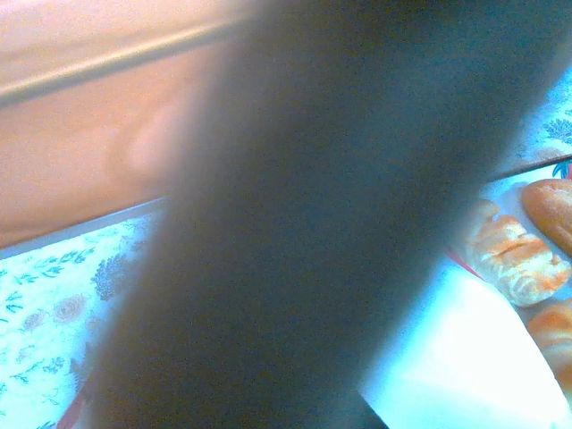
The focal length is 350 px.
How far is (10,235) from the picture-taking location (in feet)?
1.61

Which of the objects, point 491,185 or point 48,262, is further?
point 48,262

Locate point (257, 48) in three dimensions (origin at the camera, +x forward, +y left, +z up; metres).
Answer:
(0.407, 0.033, 0.193)

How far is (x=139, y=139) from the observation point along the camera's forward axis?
0.45 m

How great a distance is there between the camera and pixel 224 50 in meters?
0.40

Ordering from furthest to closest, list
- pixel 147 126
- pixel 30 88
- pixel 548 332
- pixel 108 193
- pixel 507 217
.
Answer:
pixel 108 193 > pixel 147 126 > pixel 30 88 > pixel 507 217 > pixel 548 332

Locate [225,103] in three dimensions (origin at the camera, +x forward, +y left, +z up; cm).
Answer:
(44.5, 7.8, 14.1)

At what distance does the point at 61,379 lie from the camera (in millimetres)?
347

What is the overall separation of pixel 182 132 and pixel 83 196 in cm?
16.8

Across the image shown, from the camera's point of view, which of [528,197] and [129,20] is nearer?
[129,20]

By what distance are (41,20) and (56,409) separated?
0.37 meters

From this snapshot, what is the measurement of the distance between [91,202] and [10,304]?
15.7 centimetres

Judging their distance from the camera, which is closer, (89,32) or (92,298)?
(89,32)

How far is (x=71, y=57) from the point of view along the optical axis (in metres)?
0.36

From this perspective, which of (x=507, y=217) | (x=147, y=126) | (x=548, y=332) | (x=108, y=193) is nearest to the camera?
(x=548, y=332)

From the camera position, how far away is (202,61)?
40.1 centimetres

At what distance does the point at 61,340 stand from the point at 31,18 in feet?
1.07

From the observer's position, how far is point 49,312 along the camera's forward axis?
0.40 metres

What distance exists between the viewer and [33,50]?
34.6 centimetres

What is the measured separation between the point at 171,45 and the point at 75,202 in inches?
10.26

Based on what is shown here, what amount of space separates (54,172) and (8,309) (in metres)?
0.17

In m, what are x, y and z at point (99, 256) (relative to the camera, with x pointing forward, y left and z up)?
(0.439, 0.237, -0.055)

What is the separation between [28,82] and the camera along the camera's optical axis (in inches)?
14.34
